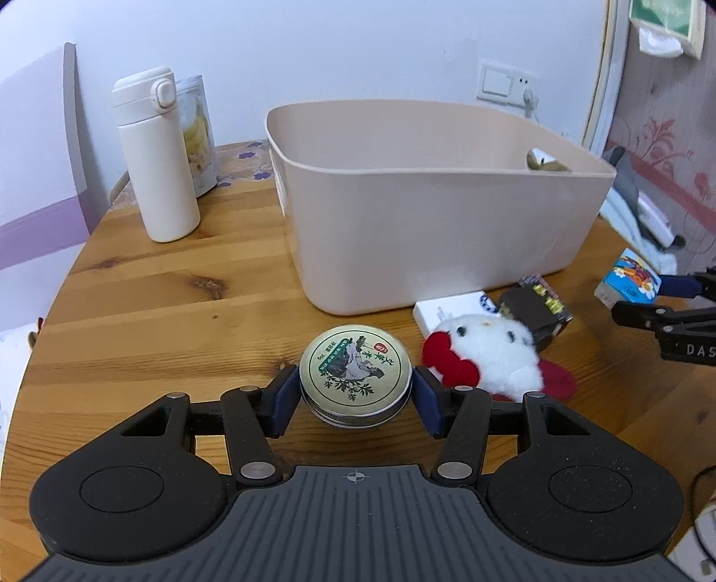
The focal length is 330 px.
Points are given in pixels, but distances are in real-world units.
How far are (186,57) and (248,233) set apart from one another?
396mm

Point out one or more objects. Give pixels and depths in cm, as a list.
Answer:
- table (134, 323): 23.1 cm
- white flask (157, 157): 25.1 cm
- round tin (356, 374): 13.4 cm
- beige bin (448, 228): 19.4 cm

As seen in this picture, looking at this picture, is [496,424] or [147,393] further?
[147,393]

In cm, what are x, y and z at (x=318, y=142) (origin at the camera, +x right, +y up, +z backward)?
(-4.0, 15.7, -32.2)

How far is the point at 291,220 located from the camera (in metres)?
0.21

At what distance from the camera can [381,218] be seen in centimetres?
17.7

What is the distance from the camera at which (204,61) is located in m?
0.43

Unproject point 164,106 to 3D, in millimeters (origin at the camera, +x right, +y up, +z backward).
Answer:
(-168, 164, -223)

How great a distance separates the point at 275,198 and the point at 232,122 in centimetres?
27.4

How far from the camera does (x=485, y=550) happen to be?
0.04 meters

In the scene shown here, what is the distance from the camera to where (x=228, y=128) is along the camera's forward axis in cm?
52.6

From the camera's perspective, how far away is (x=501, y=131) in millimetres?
352

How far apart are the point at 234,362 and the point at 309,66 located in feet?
1.72

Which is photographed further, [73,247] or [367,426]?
[73,247]

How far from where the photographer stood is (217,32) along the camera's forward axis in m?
0.40

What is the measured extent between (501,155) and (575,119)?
1.874 ft

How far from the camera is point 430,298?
24.3cm

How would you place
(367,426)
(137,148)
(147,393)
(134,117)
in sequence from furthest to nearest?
(137,148) → (134,117) → (147,393) → (367,426)
